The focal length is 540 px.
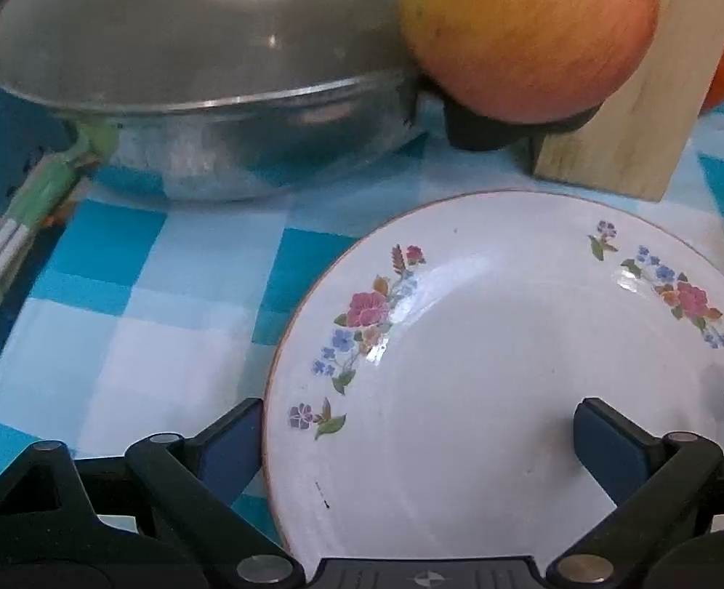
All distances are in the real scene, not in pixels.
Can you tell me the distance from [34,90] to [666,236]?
0.791ft

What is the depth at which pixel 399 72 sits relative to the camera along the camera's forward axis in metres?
0.165

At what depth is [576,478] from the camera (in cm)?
14.5

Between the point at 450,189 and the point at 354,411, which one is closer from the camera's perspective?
the point at 354,411

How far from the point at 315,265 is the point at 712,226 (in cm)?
20.7

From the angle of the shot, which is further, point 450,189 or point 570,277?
point 450,189

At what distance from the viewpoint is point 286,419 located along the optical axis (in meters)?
0.143

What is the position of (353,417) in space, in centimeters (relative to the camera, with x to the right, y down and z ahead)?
(-0.3, 3.5, 15.3)

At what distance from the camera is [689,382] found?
153mm

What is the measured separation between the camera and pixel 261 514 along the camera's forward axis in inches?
6.44

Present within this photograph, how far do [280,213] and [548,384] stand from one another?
0.136m

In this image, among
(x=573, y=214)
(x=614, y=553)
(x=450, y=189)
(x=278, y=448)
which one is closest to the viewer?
(x=614, y=553)

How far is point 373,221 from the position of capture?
234 mm

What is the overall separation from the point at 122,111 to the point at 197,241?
8.1 cm

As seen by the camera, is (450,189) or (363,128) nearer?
(363,128)

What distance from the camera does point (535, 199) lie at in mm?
181

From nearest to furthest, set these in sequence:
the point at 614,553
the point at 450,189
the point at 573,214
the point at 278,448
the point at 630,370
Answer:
the point at 614,553 < the point at 278,448 < the point at 630,370 < the point at 573,214 < the point at 450,189

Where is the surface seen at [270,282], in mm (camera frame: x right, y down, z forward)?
(-37, -5, 215)

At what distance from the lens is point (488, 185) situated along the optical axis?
0.818 ft

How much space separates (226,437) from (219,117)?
0.095 metres

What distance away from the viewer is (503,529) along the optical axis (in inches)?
5.40

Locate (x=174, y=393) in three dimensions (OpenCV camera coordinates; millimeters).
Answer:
(-69, 36, 188)

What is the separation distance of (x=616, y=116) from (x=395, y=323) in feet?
0.485
